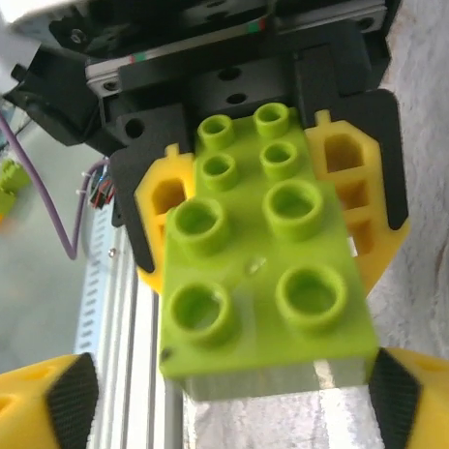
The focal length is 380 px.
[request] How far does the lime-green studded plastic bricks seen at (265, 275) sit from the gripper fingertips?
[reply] Approximately 3.2cm.
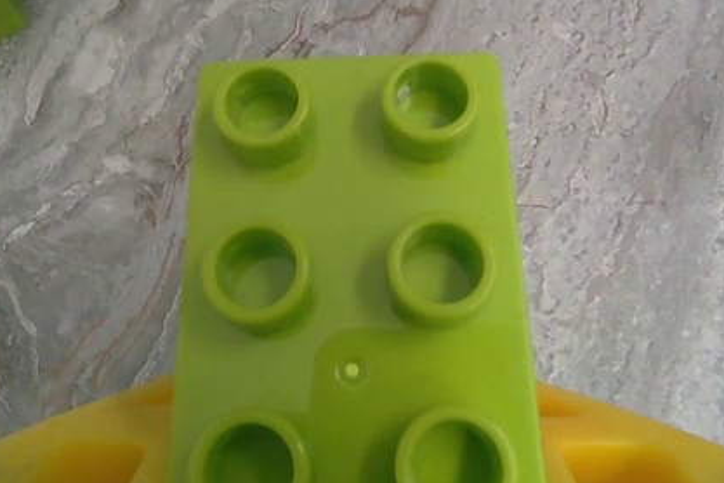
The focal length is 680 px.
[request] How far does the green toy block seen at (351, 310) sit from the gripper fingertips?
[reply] Approximately 3.7cm.
